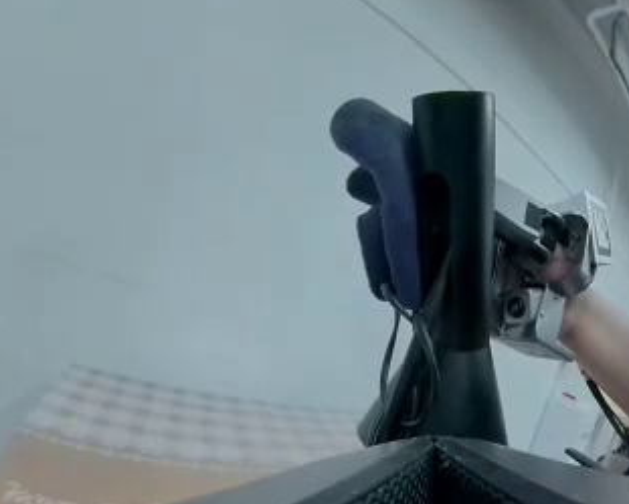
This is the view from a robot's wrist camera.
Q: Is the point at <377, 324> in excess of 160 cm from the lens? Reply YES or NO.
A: NO.
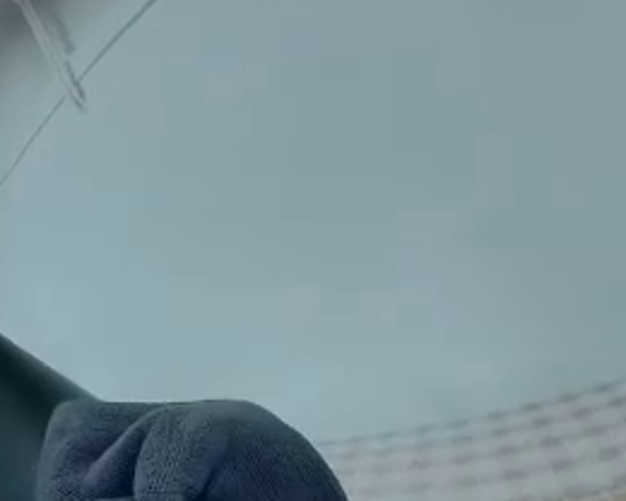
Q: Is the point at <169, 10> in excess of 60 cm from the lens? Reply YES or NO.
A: YES.
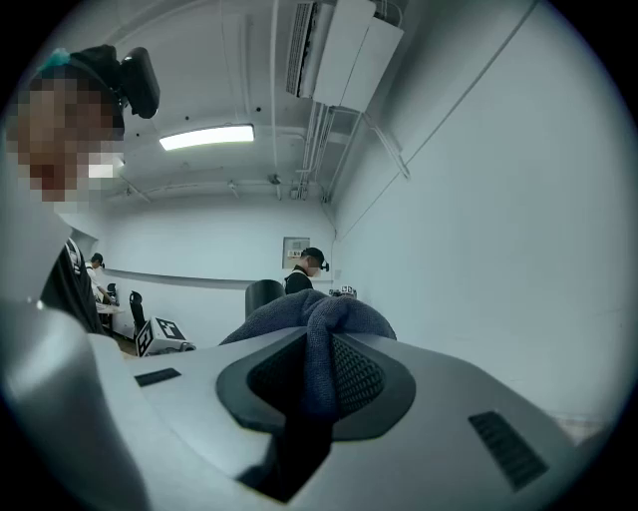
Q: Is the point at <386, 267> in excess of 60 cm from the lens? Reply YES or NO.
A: YES.
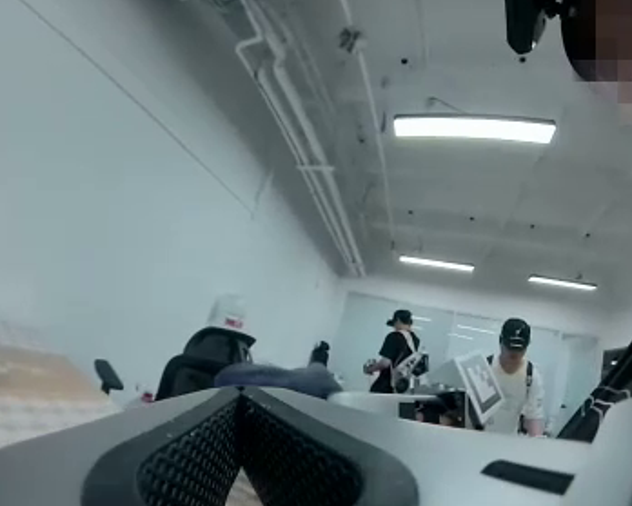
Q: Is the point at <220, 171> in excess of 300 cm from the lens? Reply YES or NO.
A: NO.
